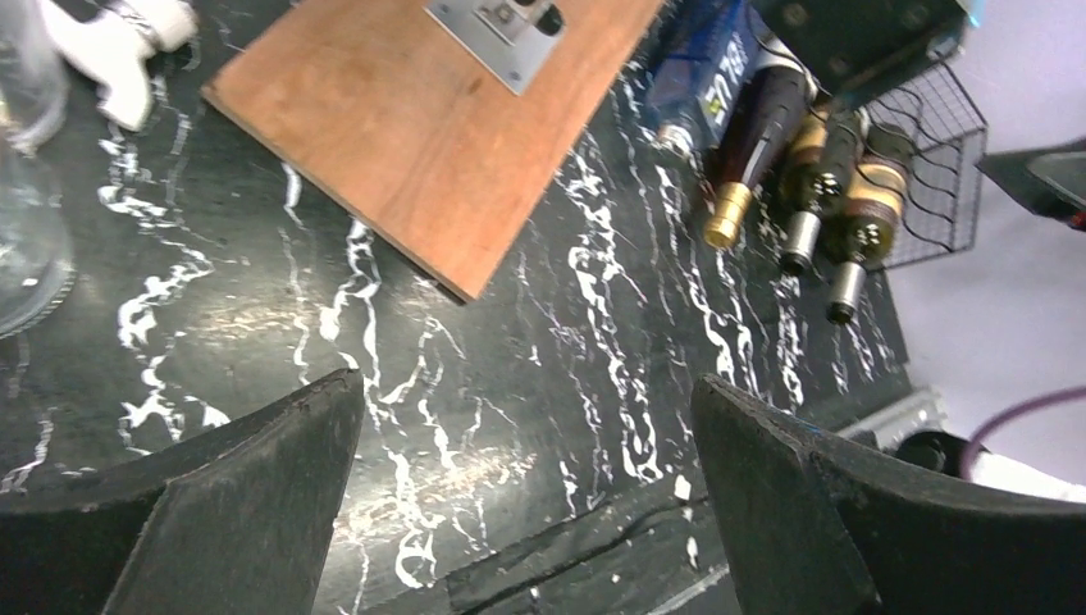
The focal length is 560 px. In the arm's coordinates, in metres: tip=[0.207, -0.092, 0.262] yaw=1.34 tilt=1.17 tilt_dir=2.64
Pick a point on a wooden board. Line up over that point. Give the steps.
Wooden board: at (356, 89)
Where the gripper would land: (318, 411)
Offset right in the picture ≈ 0.002 m
Offset up in the picture ≈ 0.224 m
Picture right, in the arm's axes = (cos(yaw), sin(yaw)) = (cos(1.34), sin(1.34)) = (0.229, 0.973)
Picture up, in the arm's axes = (-sin(yaw), cos(yaw)) = (-0.973, 0.229)
Move = offset right × picture right + offset up × picture up = 0.002 × (0.229, 0.973) + 0.224 × (-0.973, 0.229) = (-0.217, 0.053) m
Target = tip + move = (0.207, -0.092) + (-0.217, 0.053) = (-0.010, -0.039) m
Distance to move = √((-0.217)² + 0.053²) = 0.223 m
Lined up before moving (within 0.02 m)? 0.223 ≥ 0.02, so no
